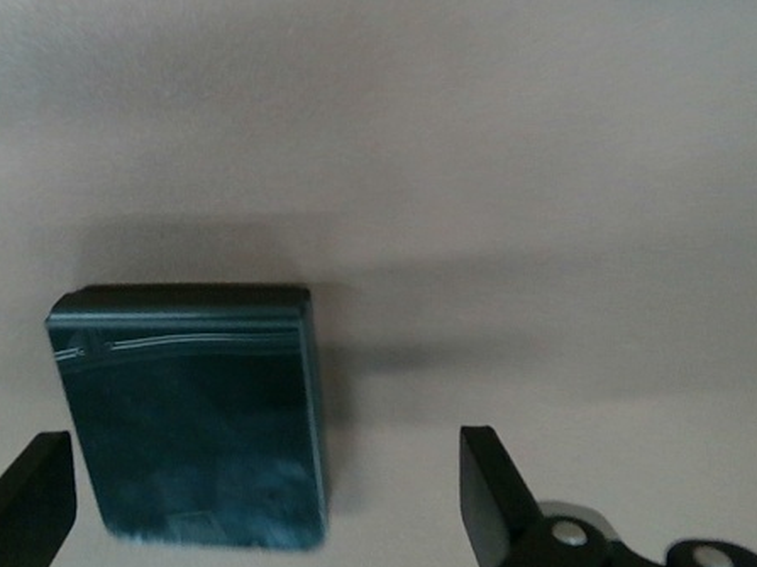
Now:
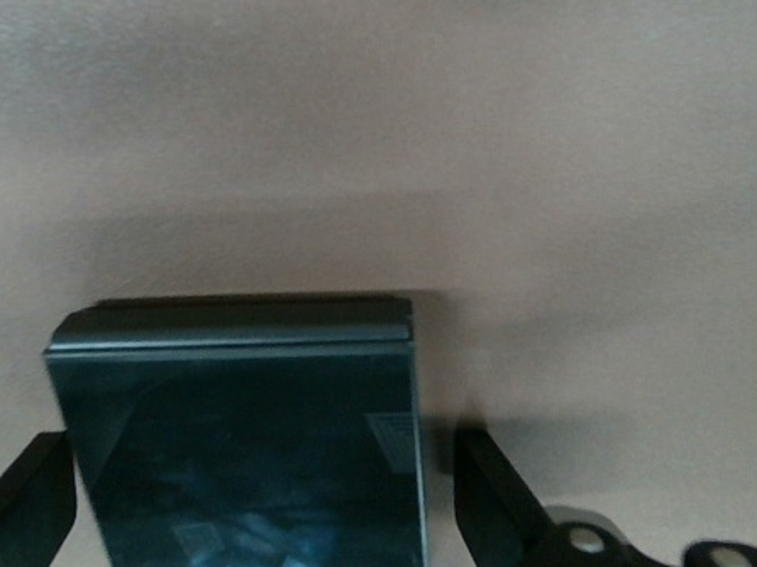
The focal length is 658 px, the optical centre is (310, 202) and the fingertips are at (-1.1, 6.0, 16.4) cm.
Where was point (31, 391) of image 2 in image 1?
[34, 351]
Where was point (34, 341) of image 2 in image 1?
[37, 313]
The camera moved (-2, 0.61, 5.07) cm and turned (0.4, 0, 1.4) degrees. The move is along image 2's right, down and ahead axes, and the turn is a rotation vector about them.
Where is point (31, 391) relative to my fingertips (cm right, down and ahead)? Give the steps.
In image 1: (34, 351)
Lens distortion: small
With the camera's turn undone = (34, 351) rotated by (-0.4, 0, -1.4) degrees = (37, 363)
Shift in y = 363 − 391 = -28 px
Pixels from centre = 363 − 202 = 161 px
Depth = (focal length × move down − pixels from centre × move ahead) ÷ shift = (658 × 0.61 − 161 × 5.07) ÷ (-28) = (401.38 − 816.27) ÷ (-28) = -414.89 ÷ (-28) = 14.8 cm
Right of the camera = (x − centre x) × depth ÷ focal length = (31 − 310) × 14.8 ÷ 658 = -6.3 cm
Down from the camera = (y − centre y) × depth ÷ focal length = (391 − 202) × 14.8 ÷ 658 = 4.3 cm
Offset = (right, down, depth) − fingertips = (-6.3, 4.3, 14.8) − (-1.1, 6.0, 16.4) = (-5.2, -1.7, -1.6) cm
Between the fingers? no
